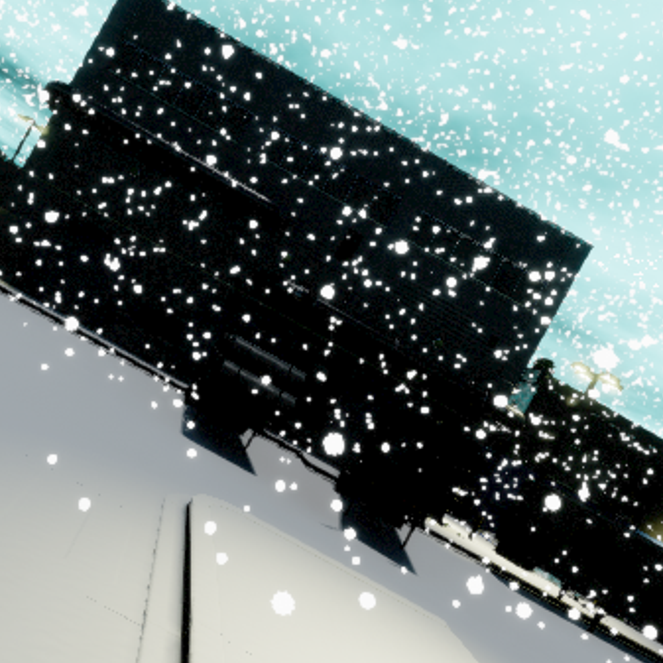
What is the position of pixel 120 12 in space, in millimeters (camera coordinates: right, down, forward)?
(-9684, -14647, 27397)

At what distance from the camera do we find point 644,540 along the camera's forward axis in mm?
25712

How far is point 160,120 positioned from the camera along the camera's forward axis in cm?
2808

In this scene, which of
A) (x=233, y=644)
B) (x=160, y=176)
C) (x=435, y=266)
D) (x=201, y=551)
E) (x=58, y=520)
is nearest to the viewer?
(x=233, y=644)

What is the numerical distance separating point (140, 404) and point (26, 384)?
566 centimetres

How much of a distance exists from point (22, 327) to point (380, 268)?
1678 cm

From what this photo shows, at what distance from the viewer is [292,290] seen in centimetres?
2600

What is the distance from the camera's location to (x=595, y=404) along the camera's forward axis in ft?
142

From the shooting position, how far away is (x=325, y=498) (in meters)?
20.5

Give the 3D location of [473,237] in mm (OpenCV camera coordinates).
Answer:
(6359, -4518, 31471)

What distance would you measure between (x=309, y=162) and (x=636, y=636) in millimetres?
25925

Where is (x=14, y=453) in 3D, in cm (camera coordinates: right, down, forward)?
(-446, 171, 821)

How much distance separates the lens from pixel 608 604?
2544cm

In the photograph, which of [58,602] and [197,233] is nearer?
[58,602]

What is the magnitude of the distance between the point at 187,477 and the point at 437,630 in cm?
536

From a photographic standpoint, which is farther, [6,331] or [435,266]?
[435,266]

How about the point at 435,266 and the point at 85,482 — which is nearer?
the point at 85,482

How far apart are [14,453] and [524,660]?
11.7 m

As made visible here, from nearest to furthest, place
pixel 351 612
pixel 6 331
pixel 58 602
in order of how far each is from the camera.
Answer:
pixel 58 602, pixel 351 612, pixel 6 331

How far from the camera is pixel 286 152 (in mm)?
29546

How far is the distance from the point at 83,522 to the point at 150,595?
153 cm

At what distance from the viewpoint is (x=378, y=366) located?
3055 centimetres

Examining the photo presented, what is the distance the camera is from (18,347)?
15.6 metres
